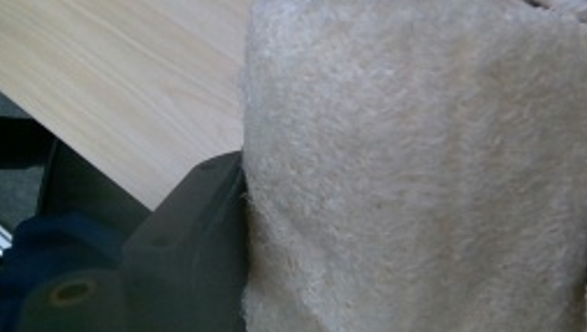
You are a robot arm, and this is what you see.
### What's the z-distance of the sponge @ <416, 224> from the camera?
[A] 7.0 cm
[B] 3.4 cm
A

### So how far away from us is the spot at <128, 84> in this picture?
[A] 31.3 cm
[B] 78.1 cm
[C] 19.8 cm
[D] 49.4 cm
A

### In three-dimensional space, how far apart are the sponge @ <416, 224> and the spot at <128, 84>?
[A] 27.4 cm
[B] 104.7 cm
[C] 53.5 cm
[D] 204.8 cm
A

### How far off is the spot at <63, 91> from the spot at <374, 247>?
[A] 65.6 cm
[B] 136.5 cm
[C] 31.5 cm
[D] 15.1 cm
C

### the depth at the spot at <351, 172>?
[A] 33.4 cm
[B] 7.1 cm
[C] 3.3 cm
[D] 15.4 cm
B

